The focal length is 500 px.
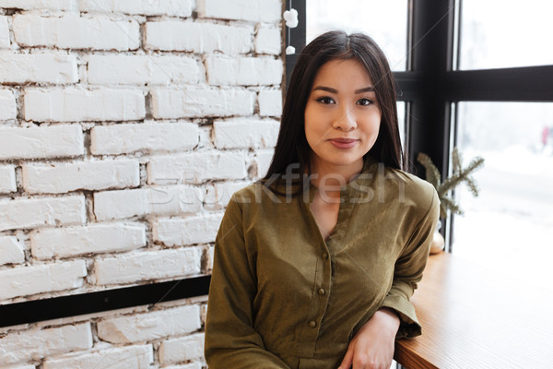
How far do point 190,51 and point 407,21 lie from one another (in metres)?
0.80

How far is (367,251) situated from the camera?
3.22 feet

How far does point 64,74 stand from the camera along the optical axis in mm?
1124

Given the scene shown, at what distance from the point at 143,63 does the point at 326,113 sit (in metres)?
0.49

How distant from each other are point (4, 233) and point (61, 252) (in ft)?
0.42

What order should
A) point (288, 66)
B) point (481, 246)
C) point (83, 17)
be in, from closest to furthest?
point (83, 17) < point (288, 66) < point (481, 246)

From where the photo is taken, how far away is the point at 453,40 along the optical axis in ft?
5.20

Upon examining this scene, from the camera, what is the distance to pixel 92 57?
115 centimetres

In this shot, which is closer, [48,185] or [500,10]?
[48,185]

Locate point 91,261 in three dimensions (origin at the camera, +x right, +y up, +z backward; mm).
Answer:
(-446, -186, -1206)

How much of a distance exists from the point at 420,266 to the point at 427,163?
55 cm

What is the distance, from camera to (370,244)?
38.8 inches

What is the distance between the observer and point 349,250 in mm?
977

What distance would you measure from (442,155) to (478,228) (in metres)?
0.26

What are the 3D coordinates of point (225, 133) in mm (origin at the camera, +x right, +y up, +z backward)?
(-133, 133, -1295)

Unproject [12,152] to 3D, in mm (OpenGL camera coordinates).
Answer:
(-583, 70, -1102)

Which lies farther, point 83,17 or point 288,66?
point 288,66

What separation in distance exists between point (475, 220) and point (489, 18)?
2.02 ft

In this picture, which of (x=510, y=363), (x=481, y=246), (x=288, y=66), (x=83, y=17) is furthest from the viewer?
(x=481, y=246)

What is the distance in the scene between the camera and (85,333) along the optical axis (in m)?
1.22

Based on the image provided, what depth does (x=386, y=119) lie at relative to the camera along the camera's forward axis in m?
1.02

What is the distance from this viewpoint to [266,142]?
1.34 metres
